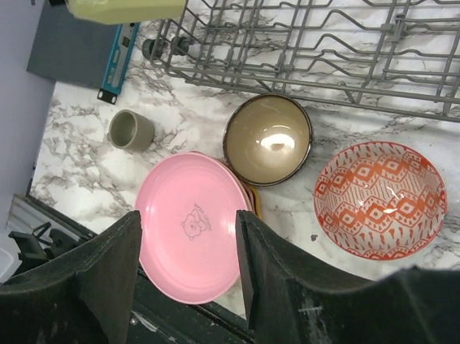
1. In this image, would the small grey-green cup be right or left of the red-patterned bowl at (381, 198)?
left
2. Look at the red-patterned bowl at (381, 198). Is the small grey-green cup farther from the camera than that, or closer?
farther
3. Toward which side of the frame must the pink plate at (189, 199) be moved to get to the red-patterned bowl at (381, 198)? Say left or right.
right
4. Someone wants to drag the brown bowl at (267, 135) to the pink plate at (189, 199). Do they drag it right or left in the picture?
left
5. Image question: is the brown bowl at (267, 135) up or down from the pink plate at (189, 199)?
up
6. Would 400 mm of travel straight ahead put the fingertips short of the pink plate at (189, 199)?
no
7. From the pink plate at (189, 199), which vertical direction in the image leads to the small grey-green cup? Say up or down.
up
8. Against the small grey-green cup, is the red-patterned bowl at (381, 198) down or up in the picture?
down
